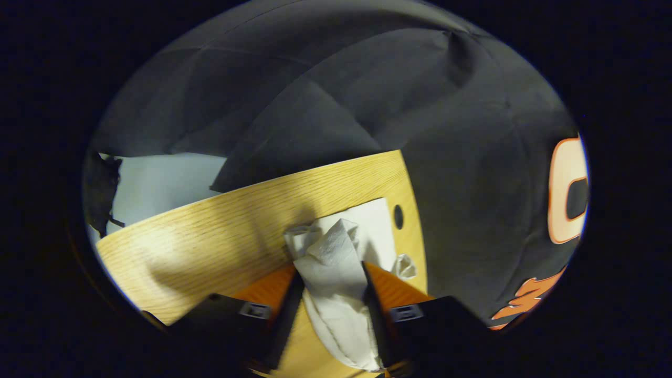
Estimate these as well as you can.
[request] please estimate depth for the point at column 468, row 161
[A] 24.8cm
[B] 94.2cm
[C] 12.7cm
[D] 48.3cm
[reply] [A]
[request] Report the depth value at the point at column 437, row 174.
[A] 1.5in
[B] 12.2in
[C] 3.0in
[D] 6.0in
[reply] [B]
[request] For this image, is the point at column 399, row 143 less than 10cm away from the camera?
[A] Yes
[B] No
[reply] [B]
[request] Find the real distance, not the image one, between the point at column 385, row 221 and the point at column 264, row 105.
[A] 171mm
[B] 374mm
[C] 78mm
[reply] [B]
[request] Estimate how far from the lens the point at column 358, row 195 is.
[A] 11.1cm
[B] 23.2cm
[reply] [B]
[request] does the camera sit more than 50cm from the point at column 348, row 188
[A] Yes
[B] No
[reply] [B]
